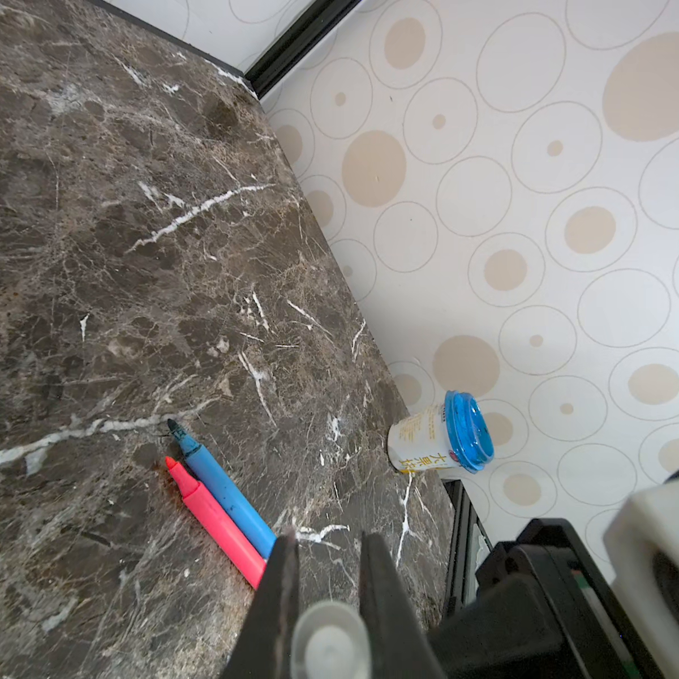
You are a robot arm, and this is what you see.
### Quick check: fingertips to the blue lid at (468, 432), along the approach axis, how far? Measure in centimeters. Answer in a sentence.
Along where the gripper points, the separation between its tips and the blue lid at (468, 432) is 28.8 cm.

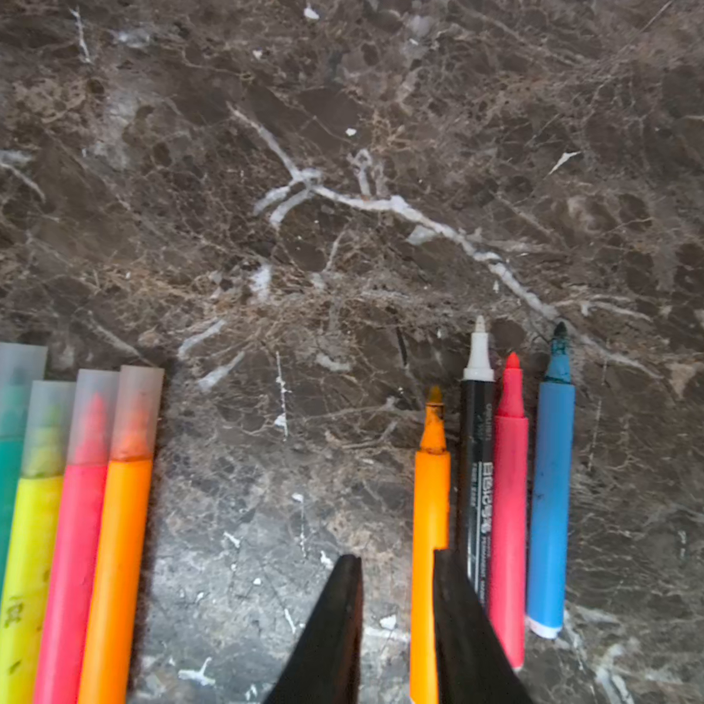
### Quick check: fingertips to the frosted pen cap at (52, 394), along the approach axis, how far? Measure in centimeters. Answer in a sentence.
Along where the gripper points, the separation between its tips and the frosted pen cap at (52, 394) is 7.1 cm.

